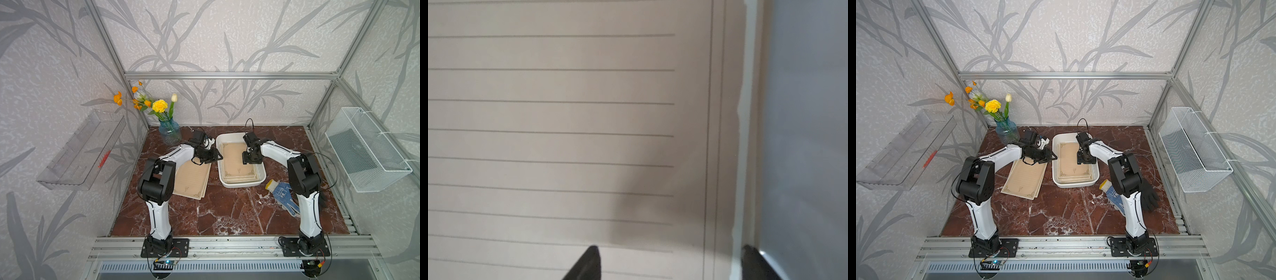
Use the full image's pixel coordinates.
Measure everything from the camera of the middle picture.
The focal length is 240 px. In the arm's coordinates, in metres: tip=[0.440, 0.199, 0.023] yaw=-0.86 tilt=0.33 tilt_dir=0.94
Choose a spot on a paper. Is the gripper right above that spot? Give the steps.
Paper: pixel (523, 55)
Where the gripper would land: (672, 249)
Gap right in the picture ≈ -0.058 m
Gap up in the picture ≈ 0.074 m
Picture right, in the arm's axes = (cos(yaw), sin(yaw)) = (cos(-0.86), sin(-0.86)) = (0.652, -0.758)
Picture up, in the arm's axes = (-sin(yaw), cos(yaw)) = (0.758, 0.652)
Move = gap right × picture right + gap up × picture up = -0.058 × (0.652, -0.758) + 0.074 × (0.758, 0.652) = (0.018, 0.092) m
New position = tip + move = (0.440, 0.199) + (0.018, 0.092) = (0.458, 0.291) m
Length of the move = √(0.018² + 0.092²) = 0.094 m
Lined up (within 0.02 m)? 0.094 ≥ 0.02, so no
